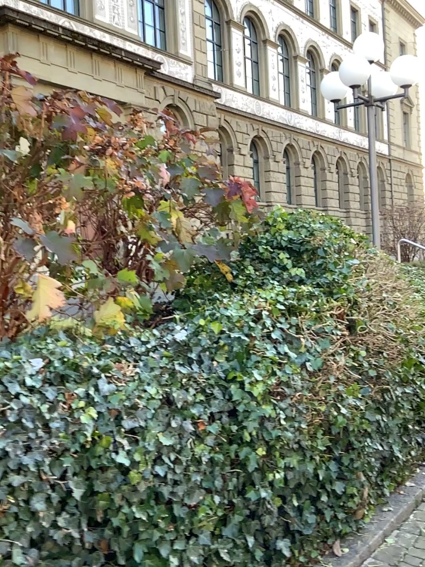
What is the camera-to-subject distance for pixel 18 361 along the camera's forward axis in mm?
2275

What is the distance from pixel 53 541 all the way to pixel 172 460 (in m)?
0.62

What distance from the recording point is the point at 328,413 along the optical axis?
3435 millimetres

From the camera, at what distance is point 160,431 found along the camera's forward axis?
8.03 feet

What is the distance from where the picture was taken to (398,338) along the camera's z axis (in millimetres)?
4410

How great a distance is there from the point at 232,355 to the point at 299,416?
1.57 feet

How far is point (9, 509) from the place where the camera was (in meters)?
1.87

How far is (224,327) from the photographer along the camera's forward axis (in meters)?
3.10

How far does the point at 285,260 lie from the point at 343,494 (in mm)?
1459

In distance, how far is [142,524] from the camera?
231cm

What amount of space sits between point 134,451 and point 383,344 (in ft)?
7.41

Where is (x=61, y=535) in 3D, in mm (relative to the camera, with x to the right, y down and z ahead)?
(-471, 788, 1994)

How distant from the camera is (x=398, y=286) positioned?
494 centimetres

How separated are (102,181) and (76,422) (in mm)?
1296

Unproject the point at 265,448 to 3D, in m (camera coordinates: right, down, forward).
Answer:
(0.25, 0.78, 2.99)

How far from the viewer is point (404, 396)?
4359 millimetres

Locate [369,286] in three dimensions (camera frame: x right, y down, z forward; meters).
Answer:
(1.11, 0.02, 4.35)
